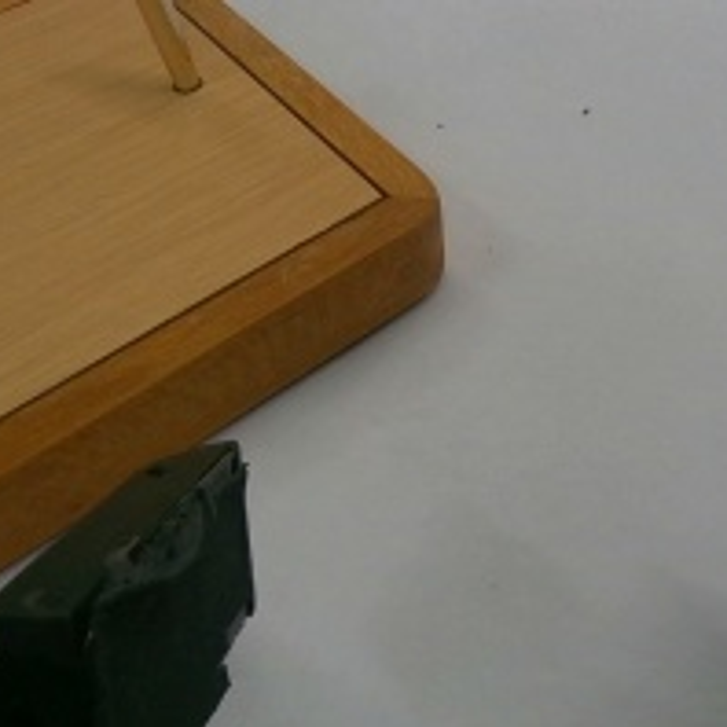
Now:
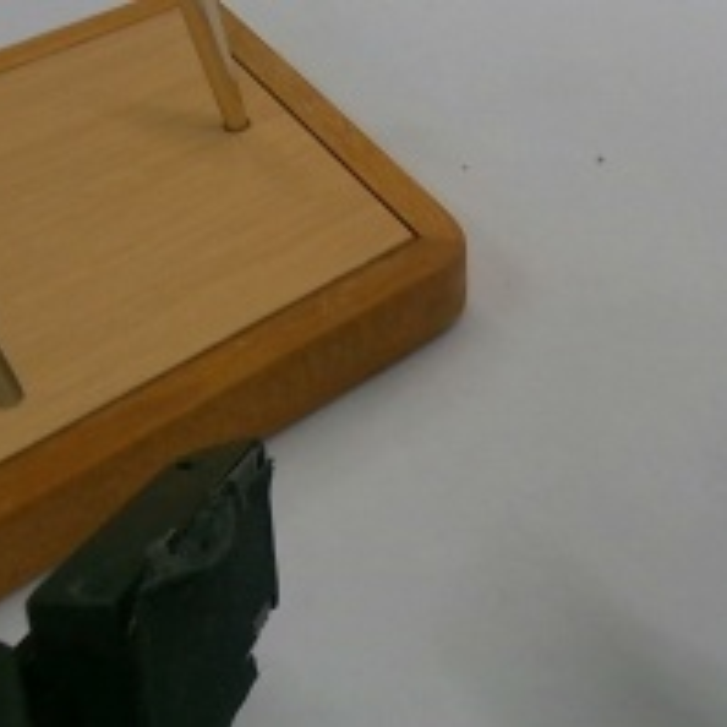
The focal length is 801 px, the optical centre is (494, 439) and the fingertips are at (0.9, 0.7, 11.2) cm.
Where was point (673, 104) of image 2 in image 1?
[662, 50]
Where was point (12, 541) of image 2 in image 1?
out of view
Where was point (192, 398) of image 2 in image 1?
[140, 381]
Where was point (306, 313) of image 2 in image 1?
[265, 284]
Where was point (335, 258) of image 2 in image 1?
[297, 223]
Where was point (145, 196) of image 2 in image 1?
[87, 165]
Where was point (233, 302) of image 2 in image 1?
[184, 275]
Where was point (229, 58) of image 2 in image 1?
[176, 14]
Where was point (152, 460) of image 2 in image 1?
[99, 452]
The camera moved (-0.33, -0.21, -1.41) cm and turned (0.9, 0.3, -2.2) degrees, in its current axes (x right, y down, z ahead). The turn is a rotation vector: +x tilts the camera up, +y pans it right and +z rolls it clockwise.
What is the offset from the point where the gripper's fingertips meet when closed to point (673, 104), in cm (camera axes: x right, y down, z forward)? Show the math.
Match in image 1: (662, 50)
Lens distortion: small
With the camera's turn undone = (662, 50) rotated by (-0.9, -0.3, 2.2) degrees = (671, 72)
Shift in y = 72 − 104 = -32 px
Pixels from centre = 72 − 439 = -367 px
Depth = (focal length × move down − pixels from centre × move ahead) ÷ shift = (801 × (-0.21) − (-367) × (-1.41)) ÷ (-32) = (-168.21 − 517.47) ÷ (-32) = -685.68 ÷ (-32) = 21.4 cm
Right of the camera = (x − centre x) × depth ÷ focal length = (673 − 494) × 21.4 ÷ 801 = 4.8 cm
Down from the camera = (y − centre y) × depth ÷ focal length = (104 − 439) × 21.4 ÷ 801 = -9.0 cm
From the fingertips = (right, down, depth) − fingertips = (4.8, -9.0, 21.4) − (0.9, 0.7, 11.2) = (3.9, -9.7, 10.2) cm
Between the fingers? no
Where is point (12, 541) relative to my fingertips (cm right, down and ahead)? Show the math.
Match in image 1: out of view, so can't triangulate
Depth by eye ≈ 13.3 cm
Right of the camera = (x − centre x) × depth ÷ focal length = (12 − 494) × 13.3 ÷ 801 = -8.0 cm
Down from the camera = (y − centre y) × depth ÷ focal length = (541 − 439) × 13.3 ÷ 801 = 1.7 cm
From the fingertips = (right, down, depth) − fingertips = (-8.0, 1.7, 13.3) − (0.9, 0.7, 11.2) = (-8.9, 1.0, 2.1) cm
Between the fingers? no
